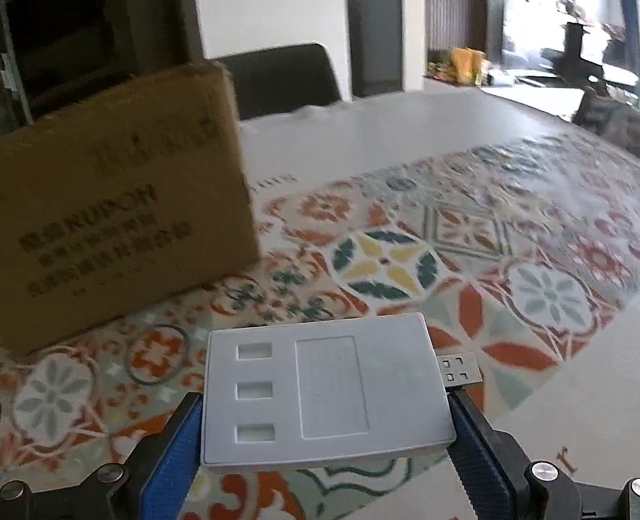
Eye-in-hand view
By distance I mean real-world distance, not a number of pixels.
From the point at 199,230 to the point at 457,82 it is 104.0 inches.
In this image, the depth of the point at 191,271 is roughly 10.6 inches.
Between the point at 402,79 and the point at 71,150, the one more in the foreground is the point at 71,150.
